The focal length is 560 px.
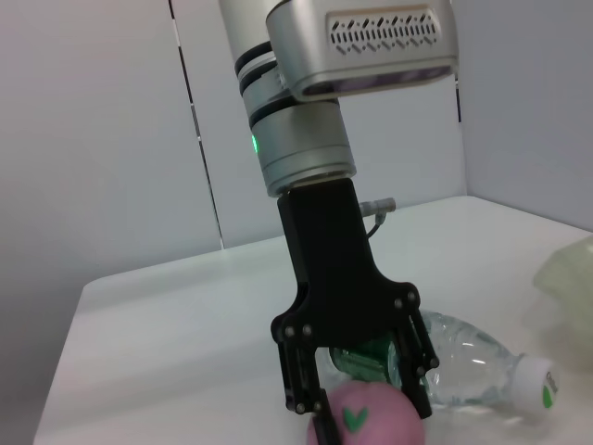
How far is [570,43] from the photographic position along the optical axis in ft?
2.042

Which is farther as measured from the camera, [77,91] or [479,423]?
[77,91]

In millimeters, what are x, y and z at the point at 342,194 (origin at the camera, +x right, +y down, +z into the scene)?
(21, -16, 299)

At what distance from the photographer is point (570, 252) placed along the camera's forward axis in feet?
1.508

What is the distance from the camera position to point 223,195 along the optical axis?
2.687 ft

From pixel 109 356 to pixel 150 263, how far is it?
289 mm

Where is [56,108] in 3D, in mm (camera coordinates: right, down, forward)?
(-322, -151, 740)

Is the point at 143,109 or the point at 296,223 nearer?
the point at 296,223

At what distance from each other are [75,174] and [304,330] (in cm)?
58.5

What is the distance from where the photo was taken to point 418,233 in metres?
0.756

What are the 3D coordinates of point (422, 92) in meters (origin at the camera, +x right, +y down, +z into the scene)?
(0.180, -0.198, 0.849)

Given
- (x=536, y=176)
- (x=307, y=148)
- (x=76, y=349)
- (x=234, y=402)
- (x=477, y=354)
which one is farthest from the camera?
(x=536, y=176)

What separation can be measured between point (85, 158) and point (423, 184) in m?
0.500

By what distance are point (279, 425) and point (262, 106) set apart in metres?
0.225

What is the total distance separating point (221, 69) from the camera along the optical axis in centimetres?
77.6

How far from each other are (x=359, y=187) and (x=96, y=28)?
42.6 centimetres

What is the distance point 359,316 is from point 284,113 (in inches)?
4.40

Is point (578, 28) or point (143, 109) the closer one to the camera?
point (578, 28)

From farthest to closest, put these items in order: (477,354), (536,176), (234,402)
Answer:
1. (536,176)
2. (234,402)
3. (477,354)

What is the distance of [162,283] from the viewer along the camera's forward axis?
720mm

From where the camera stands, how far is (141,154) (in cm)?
77.9

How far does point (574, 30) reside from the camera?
0.610 meters

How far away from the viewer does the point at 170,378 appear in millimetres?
479
